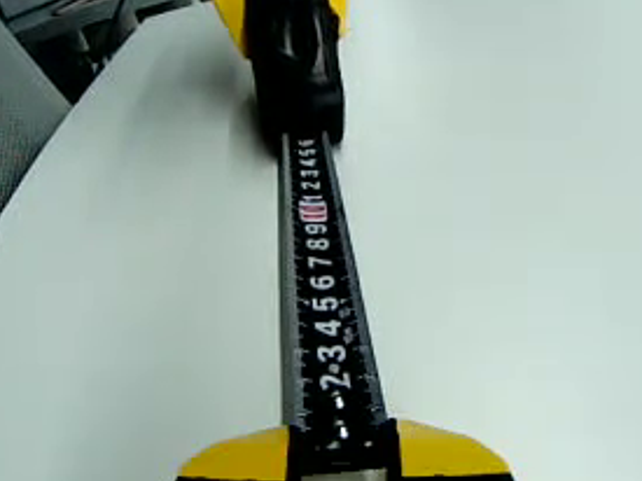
1. Do you have the black tape measure case in sight?
Yes
2. Pixel (82, 440) is how far from pixel (456, 370), in centimeters? Number only.
12.8
3. Estimate the distance between the camera and the dark blade at (323, 314). Give it in centimeters. Number only.
15.6
